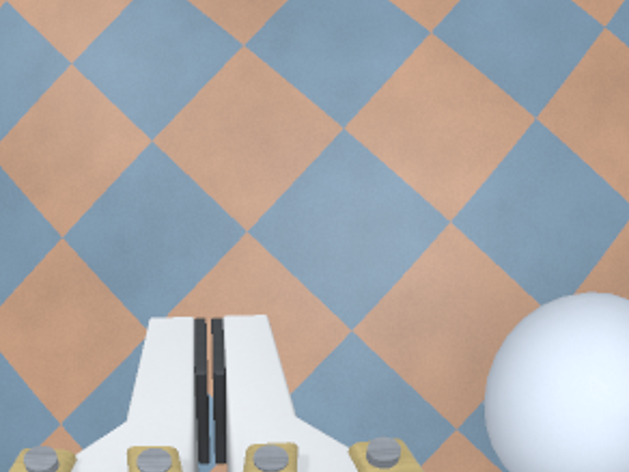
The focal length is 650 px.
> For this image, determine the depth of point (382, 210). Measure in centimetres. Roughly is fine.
~19 centimeters
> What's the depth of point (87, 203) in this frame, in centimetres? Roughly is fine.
~20 centimeters
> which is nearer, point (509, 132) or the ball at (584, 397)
the ball at (584, 397)
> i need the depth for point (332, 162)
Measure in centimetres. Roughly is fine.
~20 centimeters
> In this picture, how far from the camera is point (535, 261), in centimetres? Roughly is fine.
~19 centimeters
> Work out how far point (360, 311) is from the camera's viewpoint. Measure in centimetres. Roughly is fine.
~19 centimeters
